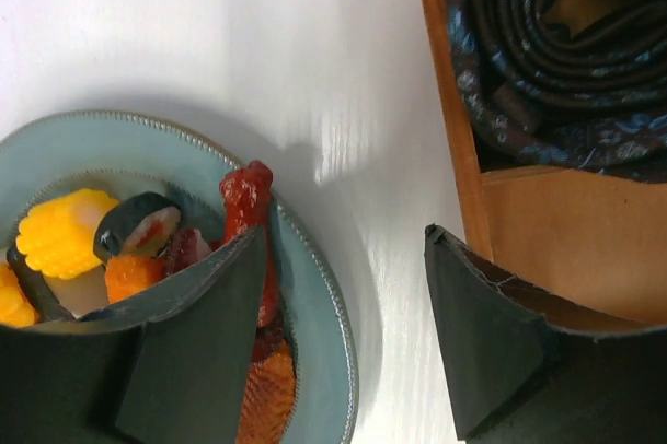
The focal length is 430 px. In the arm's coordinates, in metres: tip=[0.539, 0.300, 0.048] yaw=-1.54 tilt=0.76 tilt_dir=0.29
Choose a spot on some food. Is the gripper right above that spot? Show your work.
Food: at (57, 231)
Going straight down, the gripper lands at: (363, 211)
Gap right in the picture ≈ -0.120 m
Gap up in the picture ≈ -0.006 m
Picture right, in the arm's axes = (cos(yaw), sin(yaw)) = (cos(-1.54), sin(-1.54)) = (0.031, -1.000)
Picture up, in the arm's axes = (-sin(yaw), cos(yaw)) = (1.000, 0.031)
Move = gap right × picture right + gap up × picture up = -0.120 × (0.031, -1.000) + (-0.006) × (1.000, 0.031) = (-0.010, 0.120) m
Target = tip + move = (0.539, 0.300) + (-0.010, 0.120) = (0.529, 0.420) m
Distance to move = √((-0.010)² + 0.120²) = 0.120 m
Lined up (within 0.02 m)? 0.120 ≥ 0.02, so no
